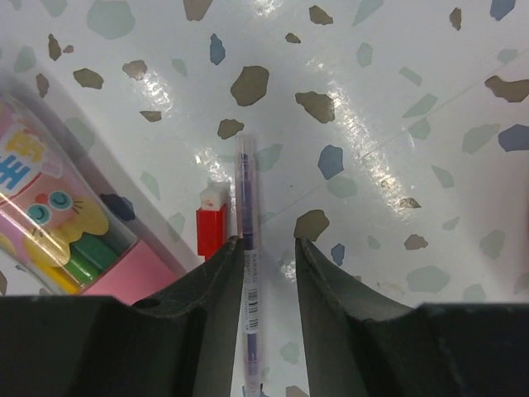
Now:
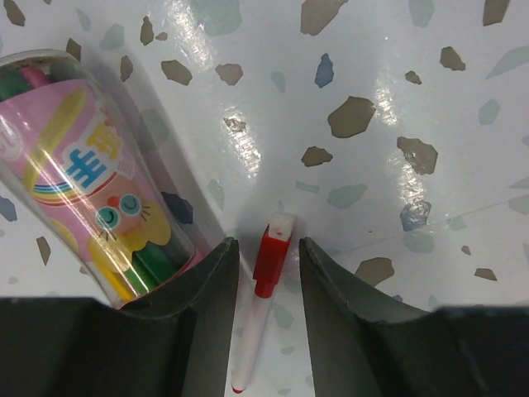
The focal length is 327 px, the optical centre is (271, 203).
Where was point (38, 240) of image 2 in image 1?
out of view
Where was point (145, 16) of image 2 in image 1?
[50, 34]
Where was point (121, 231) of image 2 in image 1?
[54, 225]
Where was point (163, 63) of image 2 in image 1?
[75, 73]
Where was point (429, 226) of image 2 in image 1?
[346, 169]
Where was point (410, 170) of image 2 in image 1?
[314, 121]
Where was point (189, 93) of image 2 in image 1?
[104, 95]
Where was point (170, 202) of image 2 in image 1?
[110, 202]
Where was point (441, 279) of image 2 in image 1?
[373, 218]
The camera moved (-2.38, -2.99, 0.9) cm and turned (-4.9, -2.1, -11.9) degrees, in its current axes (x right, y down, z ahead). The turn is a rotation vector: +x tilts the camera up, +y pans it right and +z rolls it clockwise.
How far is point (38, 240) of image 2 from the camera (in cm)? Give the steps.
Match in image 1: out of view, so can't triangulate
Depth by eye ~ 17.9 cm
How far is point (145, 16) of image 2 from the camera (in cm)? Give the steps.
Match in image 1: (50, 34)
Lens distortion: small
With the camera's turn undone = (50, 34) rotated by (4.9, 2.1, 11.9) degrees = (99, -42)
Disparity in y = -42 - 16 = -58 px
Pixels from centre = -42 - 203 = -245 px
Depth = (focal length * move down - pixels from centre * move ahead) / disparity = (327 * (-2.99) - (-245) * 0.9) / (-58) = (-977.73 - (-220.5)) / (-58) = -757.23 / (-58) = 13.1 cm
